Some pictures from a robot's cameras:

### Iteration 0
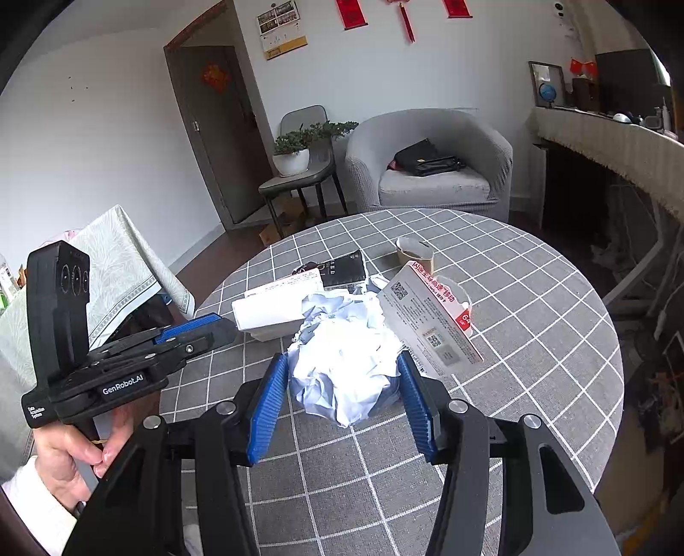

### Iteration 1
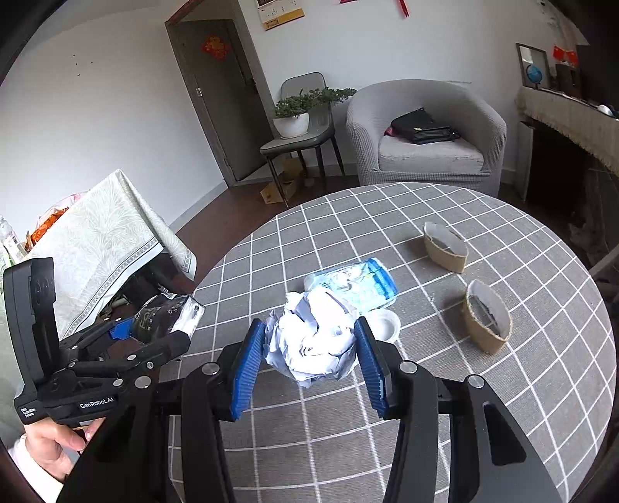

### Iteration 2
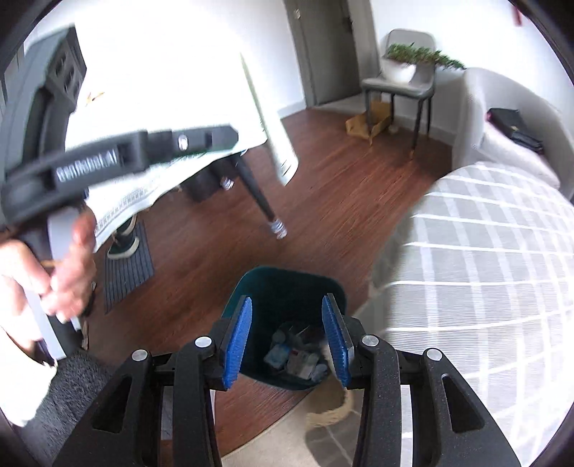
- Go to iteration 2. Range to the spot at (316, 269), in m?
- 0.766 m.
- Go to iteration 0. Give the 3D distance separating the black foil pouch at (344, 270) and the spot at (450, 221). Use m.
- 0.213 m.
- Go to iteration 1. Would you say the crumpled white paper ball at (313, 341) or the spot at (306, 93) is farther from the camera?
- The spot at (306, 93).
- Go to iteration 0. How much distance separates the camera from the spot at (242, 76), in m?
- 2.069 m.
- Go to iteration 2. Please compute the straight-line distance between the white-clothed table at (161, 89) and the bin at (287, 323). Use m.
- 0.696 m.
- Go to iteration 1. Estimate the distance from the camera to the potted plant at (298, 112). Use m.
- 1.123 m.
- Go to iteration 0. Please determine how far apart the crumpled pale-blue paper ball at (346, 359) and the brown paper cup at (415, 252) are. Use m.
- 0.201 m.
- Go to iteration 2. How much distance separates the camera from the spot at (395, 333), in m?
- 0.111 m.
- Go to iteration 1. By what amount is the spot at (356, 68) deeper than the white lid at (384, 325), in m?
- 0.934 m.
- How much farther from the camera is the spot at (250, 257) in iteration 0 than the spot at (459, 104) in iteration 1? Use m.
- 0.907 m.
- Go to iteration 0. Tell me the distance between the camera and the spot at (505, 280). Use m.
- 0.234 m.
